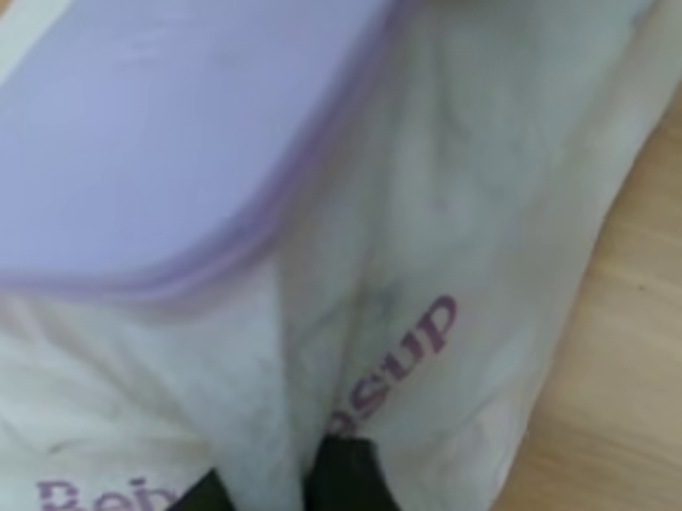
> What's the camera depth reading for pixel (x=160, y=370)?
11.1 centimeters
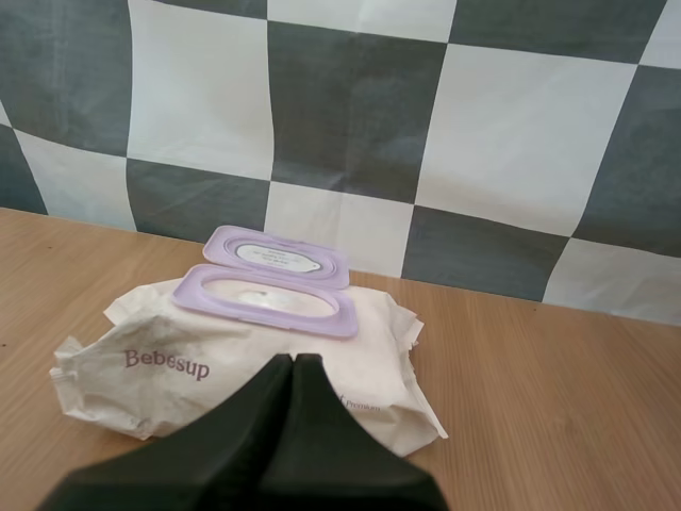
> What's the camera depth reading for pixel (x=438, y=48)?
34.4 centimeters
